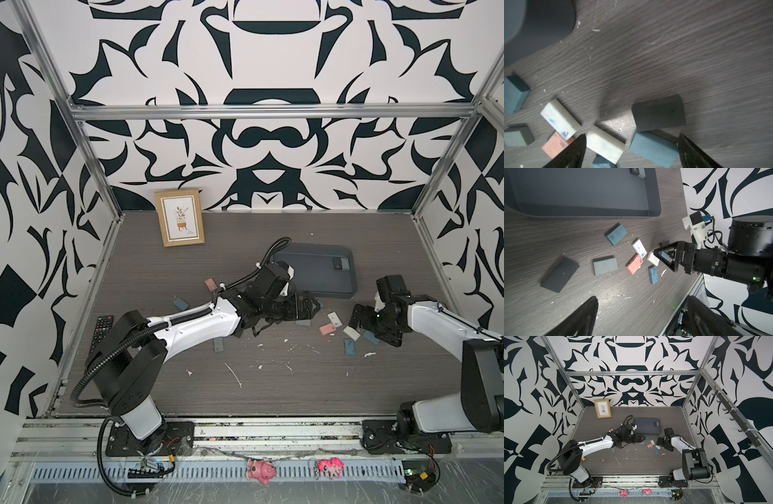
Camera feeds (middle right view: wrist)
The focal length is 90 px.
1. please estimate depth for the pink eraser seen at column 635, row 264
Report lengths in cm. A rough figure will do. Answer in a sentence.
The pink eraser seen at column 635, row 264 has a depth from the camera of 24 cm.
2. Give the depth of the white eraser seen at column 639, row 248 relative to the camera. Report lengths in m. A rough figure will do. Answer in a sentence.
The white eraser seen at column 639, row 248 is at a depth of 0.25 m.
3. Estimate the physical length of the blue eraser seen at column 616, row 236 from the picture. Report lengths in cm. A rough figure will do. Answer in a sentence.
The estimated length of the blue eraser seen at column 616, row 236 is 5 cm.
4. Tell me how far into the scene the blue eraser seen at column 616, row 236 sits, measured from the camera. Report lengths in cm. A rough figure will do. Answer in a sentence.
Seen from the camera, the blue eraser seen at column 616, row 236 lies at a depth of 20 cm.
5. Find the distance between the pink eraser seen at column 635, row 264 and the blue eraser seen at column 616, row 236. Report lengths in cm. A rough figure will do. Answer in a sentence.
The distance separating the pink eraser seen at column 635, row 264 and the blue eraser seen at column 616, row 236 is roughly 8 cm.
